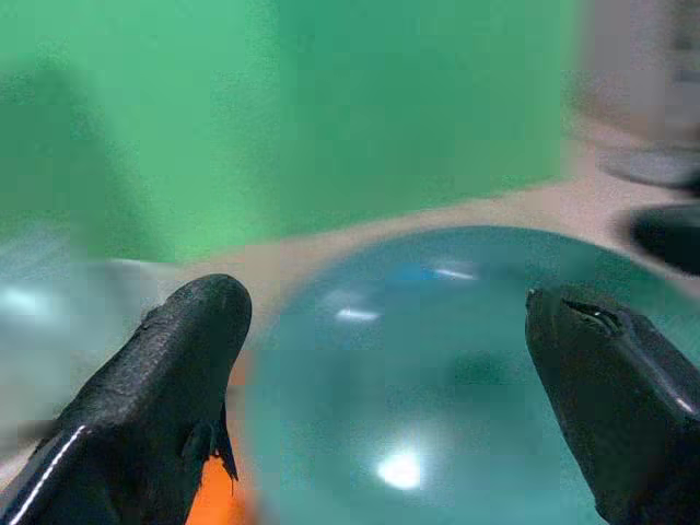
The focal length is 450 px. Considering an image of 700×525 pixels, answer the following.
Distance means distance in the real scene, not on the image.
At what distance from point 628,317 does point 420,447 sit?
16.7cm

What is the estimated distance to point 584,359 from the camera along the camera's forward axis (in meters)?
0.078

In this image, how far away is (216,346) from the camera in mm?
80

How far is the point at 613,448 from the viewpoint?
0.070 m

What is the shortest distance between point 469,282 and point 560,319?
22.2cm

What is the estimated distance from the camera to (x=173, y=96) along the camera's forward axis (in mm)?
357

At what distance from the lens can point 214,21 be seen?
331 mm

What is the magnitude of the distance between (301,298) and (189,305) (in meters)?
0.209

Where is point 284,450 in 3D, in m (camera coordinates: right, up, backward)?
(-0.033, -0.089, -0.212)

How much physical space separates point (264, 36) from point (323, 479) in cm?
30.8

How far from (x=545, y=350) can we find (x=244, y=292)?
0.065 meters

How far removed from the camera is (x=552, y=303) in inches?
3.53

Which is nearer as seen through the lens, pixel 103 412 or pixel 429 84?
pixel 103 412

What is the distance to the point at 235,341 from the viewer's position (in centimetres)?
9.2

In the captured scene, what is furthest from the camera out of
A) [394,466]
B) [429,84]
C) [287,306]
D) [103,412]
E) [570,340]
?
[429,84]

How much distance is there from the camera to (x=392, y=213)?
0.421 m

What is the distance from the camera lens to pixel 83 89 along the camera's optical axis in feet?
1.145

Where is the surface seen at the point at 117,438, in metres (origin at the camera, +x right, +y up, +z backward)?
(-0.030, -0.022, -0.056)

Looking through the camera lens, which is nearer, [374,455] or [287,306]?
[374,455]

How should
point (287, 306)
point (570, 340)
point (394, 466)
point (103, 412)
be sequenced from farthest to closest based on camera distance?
point (287, 306), point (394, 466), point (570, 340), point (103, 412)

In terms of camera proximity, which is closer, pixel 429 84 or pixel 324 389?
pixel 324 389

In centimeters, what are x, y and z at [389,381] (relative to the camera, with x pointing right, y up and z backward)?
(2.1, -6.8, -25.7)
